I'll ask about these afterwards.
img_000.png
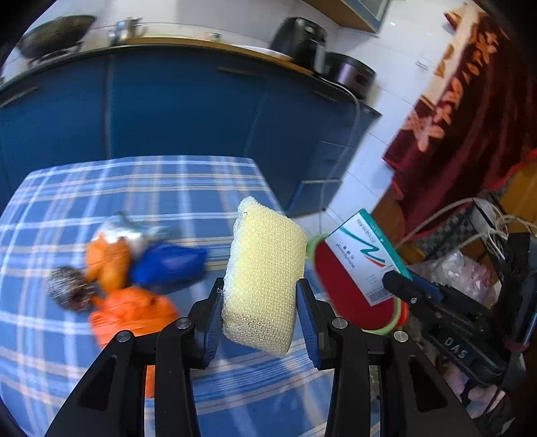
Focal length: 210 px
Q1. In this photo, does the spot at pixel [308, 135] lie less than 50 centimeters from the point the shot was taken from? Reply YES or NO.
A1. NO

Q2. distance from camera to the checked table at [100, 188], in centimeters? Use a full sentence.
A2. The distance between the lens and the checked table at [100, 188] is 25.8 centimeters.

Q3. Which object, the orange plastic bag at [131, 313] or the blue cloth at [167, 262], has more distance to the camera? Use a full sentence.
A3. Between the blue cloth at [167, 262] and the orange plastic bag at [131, 313], the one that lies farther from the camera is the blue cloth.

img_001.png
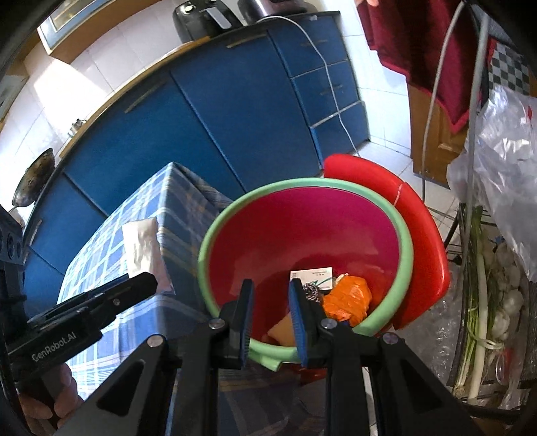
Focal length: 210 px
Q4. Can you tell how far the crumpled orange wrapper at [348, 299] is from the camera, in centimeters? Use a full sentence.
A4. Relative to the camera, the crumpled orange wrapper at [348, 299] sits at a depth of 31.8 centimeters.

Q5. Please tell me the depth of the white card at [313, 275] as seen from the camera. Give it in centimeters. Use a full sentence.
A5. Along the camera's viewing axis, the white card at [313, 275] is 40.3 centimeters out.

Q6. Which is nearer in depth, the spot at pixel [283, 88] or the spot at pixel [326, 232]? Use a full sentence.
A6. Comparing the spot at pixel [283, 88] with the spot at pixel [326, 232], the nearer to the camera is the spot at pixel [326, 232].

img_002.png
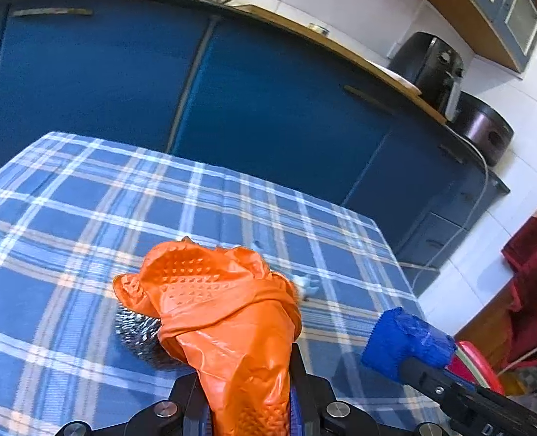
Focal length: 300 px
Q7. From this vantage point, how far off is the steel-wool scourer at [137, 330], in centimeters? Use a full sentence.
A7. The distance from the camera to the steel-wool scourer at [137, 330] is 15.1 centimeters.

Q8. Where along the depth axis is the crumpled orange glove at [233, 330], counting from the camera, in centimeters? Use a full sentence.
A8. The z-distance from the camera to the crumpled orange glove at [233, 330] is 9.1 centimeters.

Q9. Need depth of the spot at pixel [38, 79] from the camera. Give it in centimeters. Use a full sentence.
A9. The spot at pixel [38, 79] lies at roughly 38.3 centimeters from the camera.

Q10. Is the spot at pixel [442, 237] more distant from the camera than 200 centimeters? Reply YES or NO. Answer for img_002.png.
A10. NO

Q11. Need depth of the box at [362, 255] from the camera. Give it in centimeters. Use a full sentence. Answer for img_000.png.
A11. From where the picture was taken, the box at [362, 255] is about 17.8 centimeters away.

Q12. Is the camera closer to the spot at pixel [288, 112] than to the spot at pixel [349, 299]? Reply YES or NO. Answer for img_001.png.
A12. NO

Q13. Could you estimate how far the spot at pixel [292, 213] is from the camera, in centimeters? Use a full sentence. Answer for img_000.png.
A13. Seen from the camera, the spot at pixel [292, 213] lies at a depth of 120.9 centimeters.

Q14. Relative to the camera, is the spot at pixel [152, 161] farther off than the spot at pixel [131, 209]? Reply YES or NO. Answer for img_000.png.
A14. YES

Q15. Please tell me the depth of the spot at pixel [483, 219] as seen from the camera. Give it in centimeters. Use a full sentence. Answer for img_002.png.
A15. Relative to the camera, the spot at pixel [483, 219] sits at a depth of 109.6 centimeters.

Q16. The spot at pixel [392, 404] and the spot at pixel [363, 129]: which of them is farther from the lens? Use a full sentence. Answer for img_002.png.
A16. Of the spot at pixel [392, 404] and the spot at pixel [363, 129], the one farther from the camera is the spot at pixel [363, 129].

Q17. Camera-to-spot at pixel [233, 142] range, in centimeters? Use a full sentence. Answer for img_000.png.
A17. Looking through the camera, the spot at pixel [233, 142] is about 65.4 centimeters away.

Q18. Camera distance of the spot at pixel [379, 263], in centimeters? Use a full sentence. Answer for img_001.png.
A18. The camera sees the spot at pixel [379, 263] at a depth of 27.3 centimeters.

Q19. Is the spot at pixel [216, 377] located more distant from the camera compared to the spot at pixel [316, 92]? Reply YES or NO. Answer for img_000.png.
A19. NO

